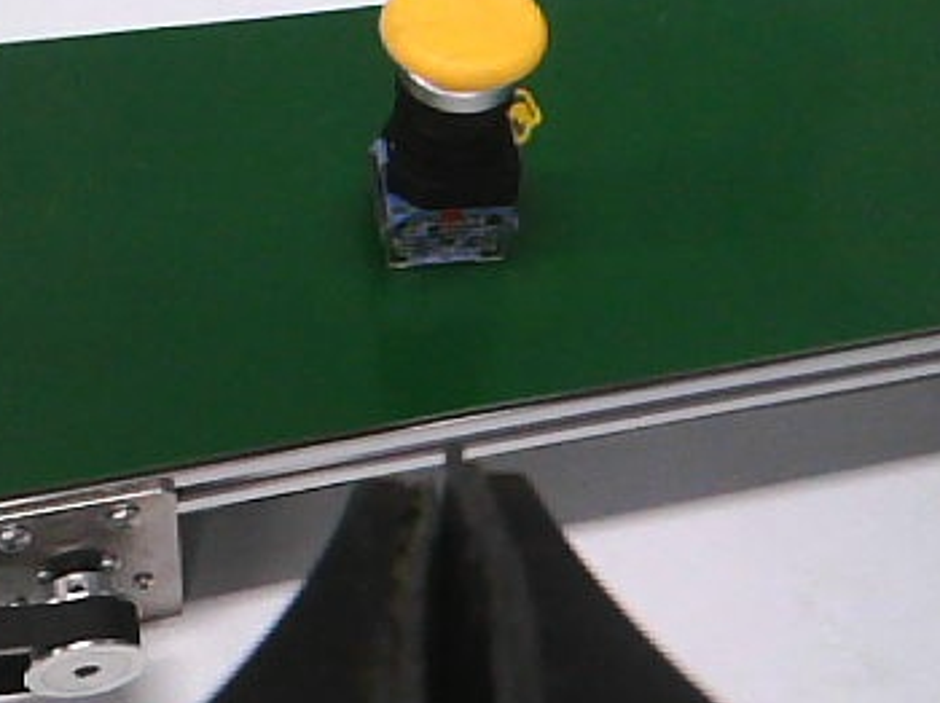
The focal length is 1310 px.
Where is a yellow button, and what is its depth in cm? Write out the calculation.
Pixel: (460, 28)
Opposite edges: (382, 30), (546, 30)
Size in the image = 546 - 382 = 164 px
Physical size ≈ 3.7 cm
Distance from the camera = focal length × physical size / size in the image = 1310 × 3.7 / 164 = 29.6 cm
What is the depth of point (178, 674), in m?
0.343
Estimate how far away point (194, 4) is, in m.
0.501
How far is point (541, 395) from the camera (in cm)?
32.5
